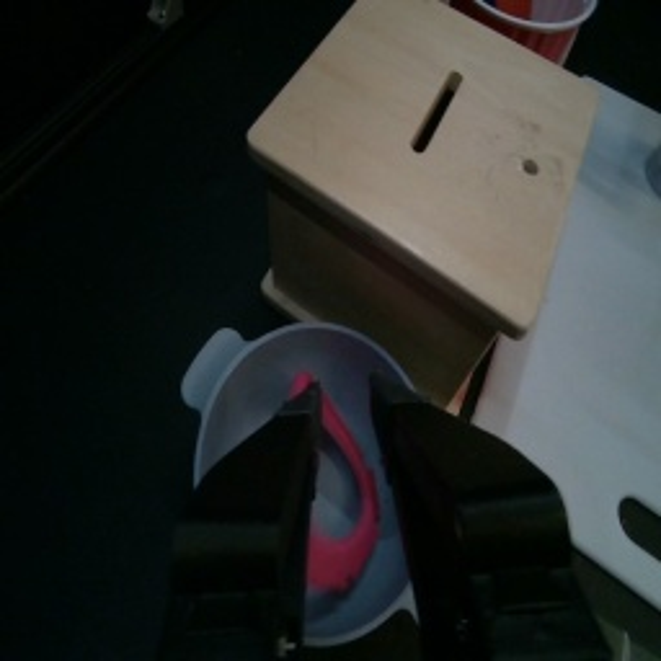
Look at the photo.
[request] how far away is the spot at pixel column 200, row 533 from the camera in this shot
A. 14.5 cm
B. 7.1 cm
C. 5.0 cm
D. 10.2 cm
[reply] B. 7.1 cm
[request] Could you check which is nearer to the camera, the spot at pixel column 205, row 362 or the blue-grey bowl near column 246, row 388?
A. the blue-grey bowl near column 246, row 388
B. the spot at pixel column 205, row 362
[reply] A. the blue-grey bowl near column 246, row 388
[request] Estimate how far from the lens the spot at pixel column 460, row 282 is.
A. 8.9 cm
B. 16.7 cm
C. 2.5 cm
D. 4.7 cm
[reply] B. 16.7 cm
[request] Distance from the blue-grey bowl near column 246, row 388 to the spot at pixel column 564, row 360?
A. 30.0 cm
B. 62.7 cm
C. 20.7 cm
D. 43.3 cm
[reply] C. 20.7 cm
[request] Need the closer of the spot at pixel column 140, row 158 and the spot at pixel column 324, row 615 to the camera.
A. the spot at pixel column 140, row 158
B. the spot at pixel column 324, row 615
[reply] B. the spot at pixel column 324, row 615
